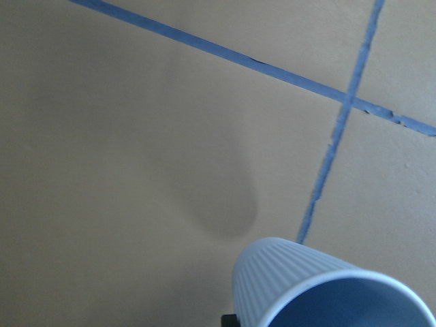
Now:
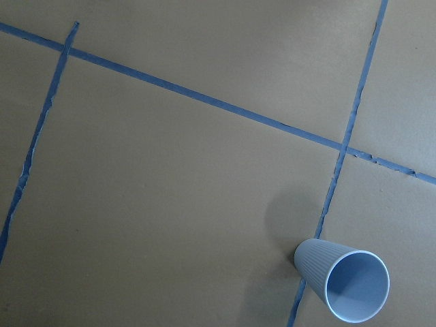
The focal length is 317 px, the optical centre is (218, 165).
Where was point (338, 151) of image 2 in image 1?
[339, 103]
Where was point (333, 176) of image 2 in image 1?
[330, 141]
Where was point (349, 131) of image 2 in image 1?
[358, 74]
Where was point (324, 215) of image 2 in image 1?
[315, 201]
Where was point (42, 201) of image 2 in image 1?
out of view
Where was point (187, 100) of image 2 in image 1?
[100, 16]
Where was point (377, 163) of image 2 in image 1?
[400, 123]
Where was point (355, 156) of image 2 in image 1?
[366, 112]
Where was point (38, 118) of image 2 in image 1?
out of view
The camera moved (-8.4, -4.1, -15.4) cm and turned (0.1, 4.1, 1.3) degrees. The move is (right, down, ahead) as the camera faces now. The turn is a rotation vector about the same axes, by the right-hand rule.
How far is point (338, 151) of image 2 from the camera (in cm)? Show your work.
In image 1: (339, 103)
Lens distortion: small
With the camera's turn undone = (339, 103) rotated by (-0.1, -4.1, -1.3) degrees = (312, 103)
Parallax in y = 103 − 151 = -48 px
Pixels from centre = 103 − 165 = -62 px
Depth = (focal length × move down − pixels from centre × move ahead) / parallax = (317 × (-4.1) − (-62) × (-15.4)) / (-48) = (-1299.7 − 954.8) / (-48) = -2254.5 / (-48) = 47.0 cm
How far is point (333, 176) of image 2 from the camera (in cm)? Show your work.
In image 1: (330, 141)
Lens distortion: small
With the camera's turn undone = (330, 141) rotated by (-0.1, -4.1, -1.3) degrees = (305, 140)
Parallax in y = 140 − 176 = -36 px
Pixels from centre = 140 − 165 = -25 px
Depth = (focal length × move down − pixels from centre × move ahead) / parallax = (317 × (-4.1) − (-25) × (-15.4)) / (-36) = (-1299.7 − 385) / (-36) = -1684.7 / (-36) = 46.8 cm
